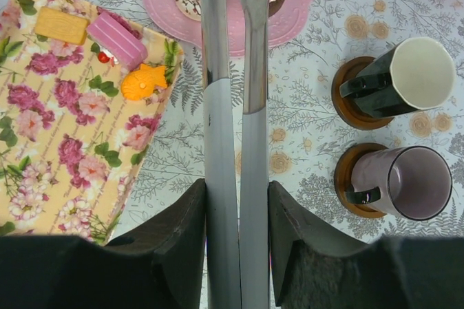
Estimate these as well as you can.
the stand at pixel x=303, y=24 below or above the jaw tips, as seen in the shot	Above.
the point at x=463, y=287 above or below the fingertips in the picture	Below.
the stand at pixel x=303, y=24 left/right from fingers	8.9 cm to the right.
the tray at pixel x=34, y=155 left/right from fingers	24.5 cm to the left.
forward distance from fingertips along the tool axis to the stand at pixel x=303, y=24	31.7 cm.
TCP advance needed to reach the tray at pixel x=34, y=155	14.1 cm.
